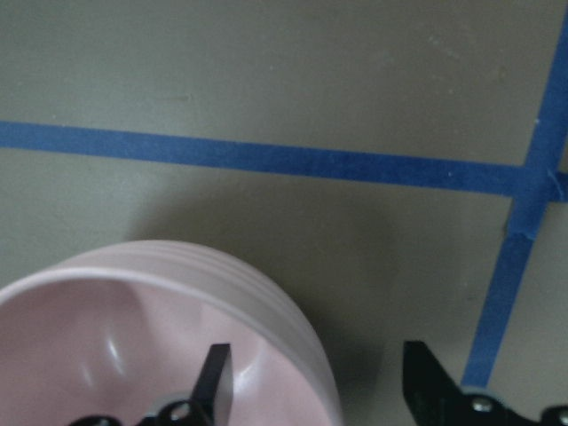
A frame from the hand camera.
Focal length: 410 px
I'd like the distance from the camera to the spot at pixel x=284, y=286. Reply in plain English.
The z-distance from the camera to the spot at pixel x=284, y=286 is 6.2 inches.

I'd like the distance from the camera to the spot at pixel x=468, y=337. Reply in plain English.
The z-distance from the camera to the spot at pixel x=468, y=337 is 6.1 inches.

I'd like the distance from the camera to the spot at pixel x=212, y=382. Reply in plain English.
The z-distance from the camera to the spot at pixel x=212, y=382 is 4.9 inches.

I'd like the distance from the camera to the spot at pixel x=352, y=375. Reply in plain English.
The z-distance from the camera to the spot at pixel x=352, y=375 is 6.7 inches.

